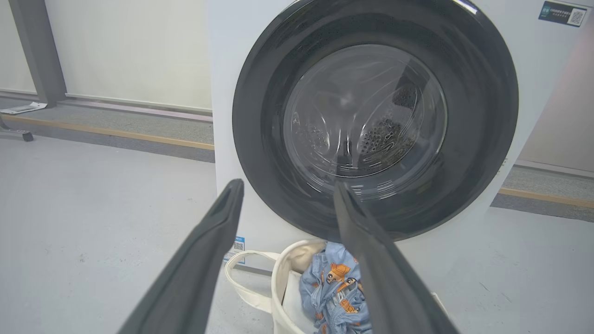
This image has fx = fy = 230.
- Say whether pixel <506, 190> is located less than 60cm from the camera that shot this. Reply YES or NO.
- NO
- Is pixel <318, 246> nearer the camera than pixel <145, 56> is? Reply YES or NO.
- YES
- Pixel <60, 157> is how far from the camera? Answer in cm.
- 120.8cm
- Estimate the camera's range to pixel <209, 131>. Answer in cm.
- 139.5cm
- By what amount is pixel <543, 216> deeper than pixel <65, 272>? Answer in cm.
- 43.0cm
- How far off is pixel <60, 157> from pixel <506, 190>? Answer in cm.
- 236.1cm
